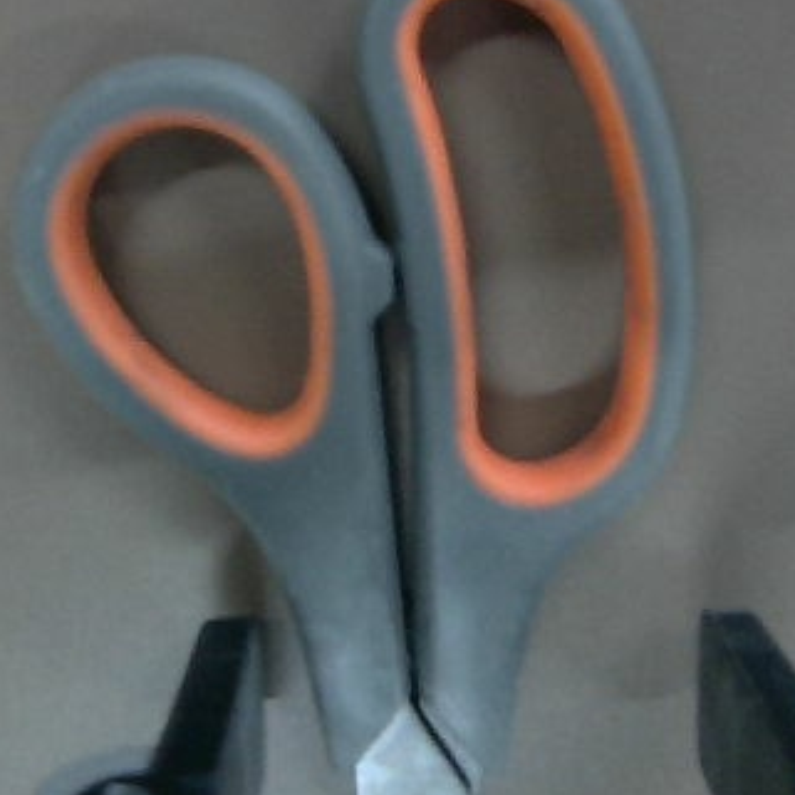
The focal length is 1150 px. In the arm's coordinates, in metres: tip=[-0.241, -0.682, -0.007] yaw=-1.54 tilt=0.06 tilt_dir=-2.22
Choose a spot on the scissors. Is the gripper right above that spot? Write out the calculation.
Scissors: at (412, 617)
Going straight down, the gripper lands at: (477, 670)
Gap right in the picture ≈ -0.010 m
Gap up in the picture ≈ 0.013 m
Picture right, in the arm's axes = (cos(yaw), sin(yaw)) = (cos(-1.54), sin(-1.54)) = (0.031, -1.000)
Picture up, in the arm's axes = (-sin(yaw), cos(yaw)) = (1.000, 0.031)
Move = gap right * picture right + gap up * picture up = -0.010 * (0.031, -1.000) + 0.013 * (1.000, 0.031) = (0.013, 0.010) m
Target = tip + move = (-0.241, -0.682) + (0.013, 0.010) = (-0.228, -0.672) m
Length of the move = sqrt(0.013^2 + 0.010^2) = 0.016 m
Lined up (within 0.02 m)? 0.016 < 0.02, so yes
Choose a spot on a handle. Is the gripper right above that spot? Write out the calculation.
Handle: at (499, 518)
Going straight down, the gripper lands at: (477, 670)
Gap right in the picture ≈ 0.001 m
Gap up in the picture ≈ 0.028 m
Picture right, in the arm's axes = (cos(yaw), sin(yaw)) = (cos(-1.54), sin(-1.54)) = (0.031, -1.000)
Picture up, in the arm's axes = (-sin(yaw), cos(yaw)) = (1.000, 0.031)
Move = gap right * picture right + gap up * picture up = 0.001 * (0.031, -1.000) + 0.028 * (1.000, 0.031) = (0.028, 0.000) m
Target = tip + move = (-0.241, -0.682) + (0.028, 0.000) = (-0.213, -0.682) m
Length of the move = sqrt(0.028^2 + 0.000^2) = 0.028 m
Lined up (within 0.02 m)? 0.028 >= 0.02, so no
